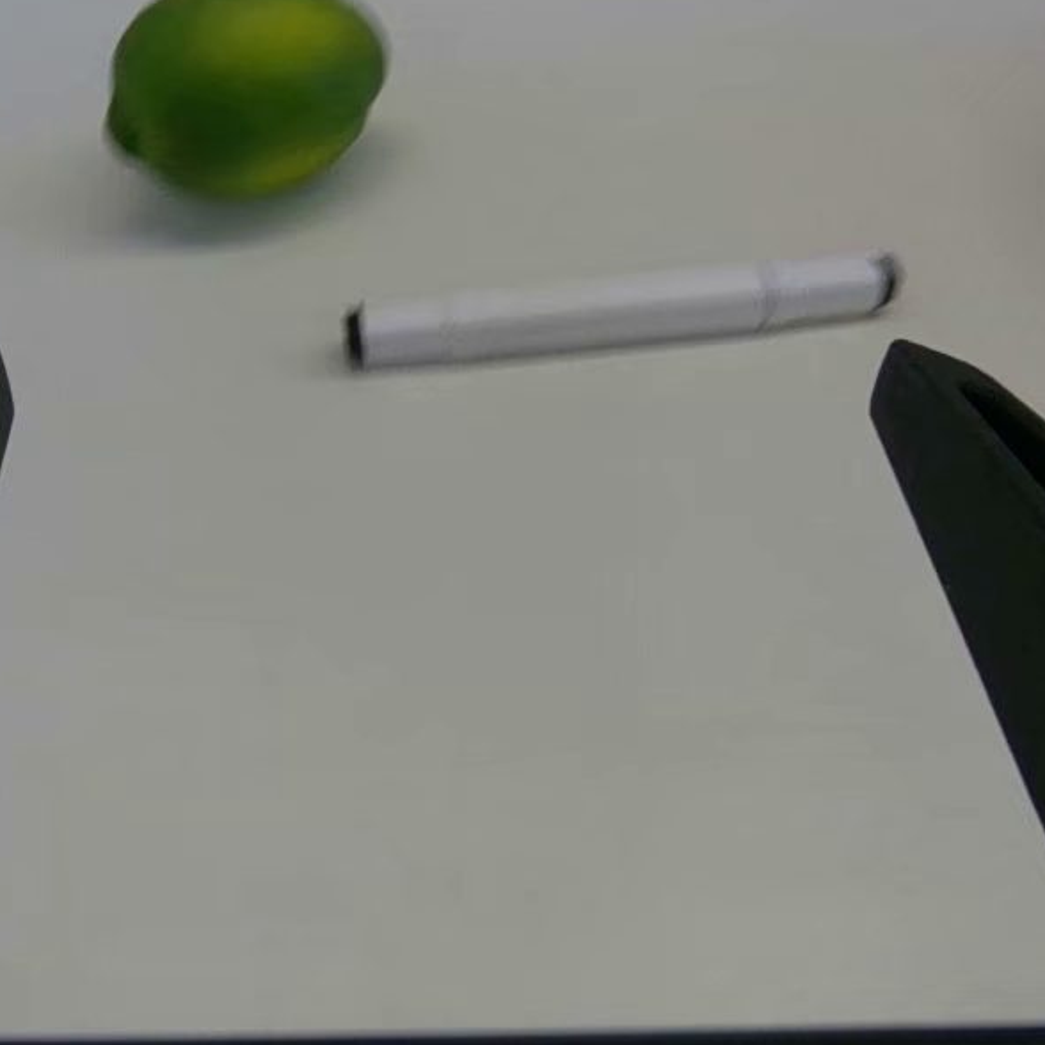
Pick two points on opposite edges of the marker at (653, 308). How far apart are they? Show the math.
True size ~ 15.3 cm
Endpoints: (344, 340), (898, 283)
Size in the image = sqrt((898 - 344)**2 + (340 - 283)**2) = 557 px
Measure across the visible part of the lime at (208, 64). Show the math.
True size ~ 7.4 cm
Endpoints: (129, 25), (354, 138)
Size in the image = sqrt((354 - 129)**2 + (138 - 25)**2) = 252 px
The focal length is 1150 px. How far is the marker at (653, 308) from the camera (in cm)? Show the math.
Depth = focal length * true size / size in the image = 1150 * 15.3 / 557 = 31.6 cm
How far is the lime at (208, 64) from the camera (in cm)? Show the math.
Depth = focal length * true size / size in the image = 1150 * 7.4 / 252 = 33.8 cm
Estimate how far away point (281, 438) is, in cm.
30.5
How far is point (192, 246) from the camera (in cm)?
36.0
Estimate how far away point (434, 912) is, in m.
0.221
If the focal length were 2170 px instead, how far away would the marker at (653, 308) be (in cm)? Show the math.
Depth = focal length * true size / size in the image = 2170 * 15.3 / 557 = 59.6 cm
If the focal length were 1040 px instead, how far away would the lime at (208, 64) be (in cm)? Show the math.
Depth = focal length * true size / size in the image = 1040 * 7.4 / 252 = 30.5 cm
